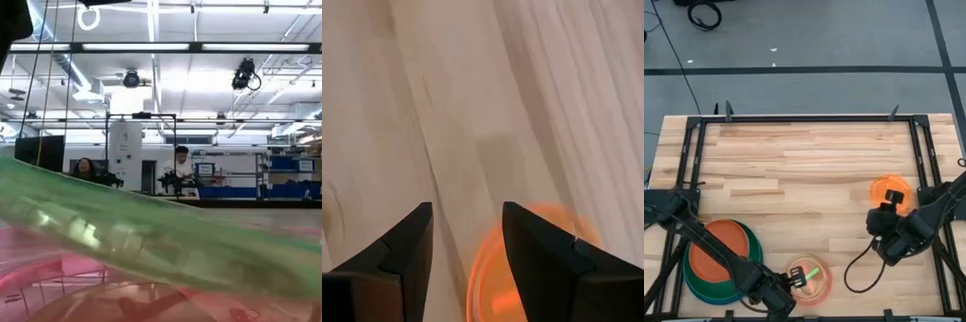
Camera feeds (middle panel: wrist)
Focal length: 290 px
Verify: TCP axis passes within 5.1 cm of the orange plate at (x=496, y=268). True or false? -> false
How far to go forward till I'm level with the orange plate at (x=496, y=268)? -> 10.9 cm
